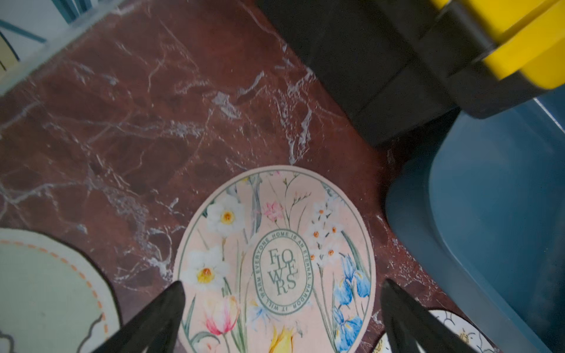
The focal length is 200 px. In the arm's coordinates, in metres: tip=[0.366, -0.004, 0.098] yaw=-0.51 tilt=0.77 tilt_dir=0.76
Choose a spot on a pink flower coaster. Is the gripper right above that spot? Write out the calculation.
Pink flower coaster: at (274, 260)
Spot straight below the gripper: (255, 262)
Gap right in the image ≈ 0.017 m
Gap up in the image ≈ 0.001 m
Image right, in the arm's axes = (cos(yaw), sin(yaw)) = (cos(-0.51), sin(-0.51)) = (0.873, -0.488)
Image up, in the arm's axes = (-sin(yaw), cos(yaw)) = (0.488, 0.873)
Move = gap right × image right + gap up × image up = 0.017 × (0.873, -0.488) + 0.001 × (0.488, 0.873) = (0.015, -0.007) m
New position = tip + move = (0.366, -0.004) + (0.015, -0.007) = (0.381, -0.011) m
Length of the move = √(0.015² + (-0.007)²) = 0.017 m
Lined up (within 0.02 m)? 0.017 < 0.02, so yes
